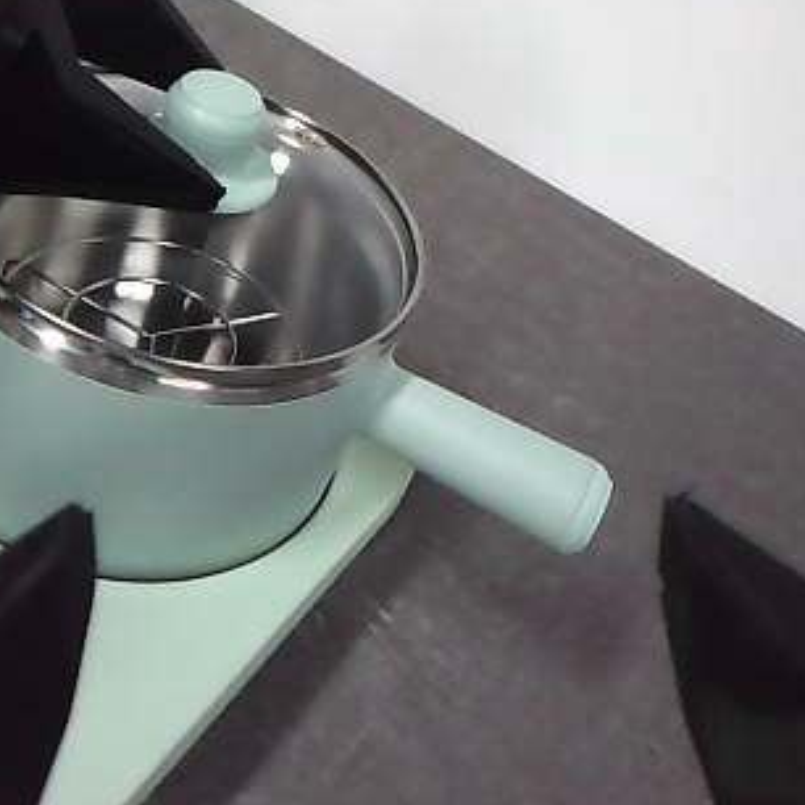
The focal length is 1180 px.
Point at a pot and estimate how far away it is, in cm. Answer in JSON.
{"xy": [172, 372], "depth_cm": 31.9}
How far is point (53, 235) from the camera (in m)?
0.41
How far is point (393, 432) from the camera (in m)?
0.38
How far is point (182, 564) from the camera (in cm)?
37.2
